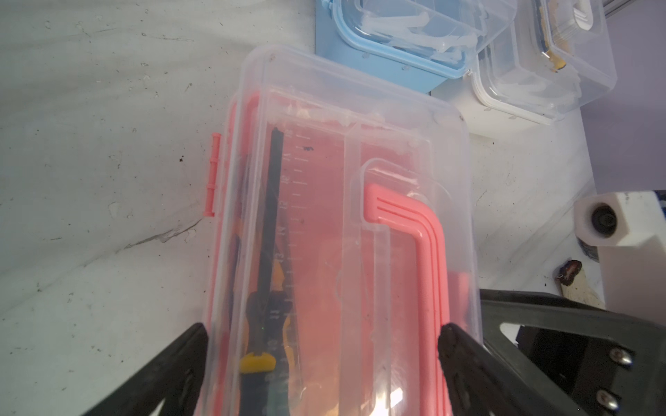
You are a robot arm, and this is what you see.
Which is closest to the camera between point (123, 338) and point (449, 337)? point (449, 337)
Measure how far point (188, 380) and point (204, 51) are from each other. 253 mm
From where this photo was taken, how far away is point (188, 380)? 82 mm
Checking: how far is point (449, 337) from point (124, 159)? 247 mm
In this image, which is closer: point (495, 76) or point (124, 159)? point (124, 159)
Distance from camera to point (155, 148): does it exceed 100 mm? yes
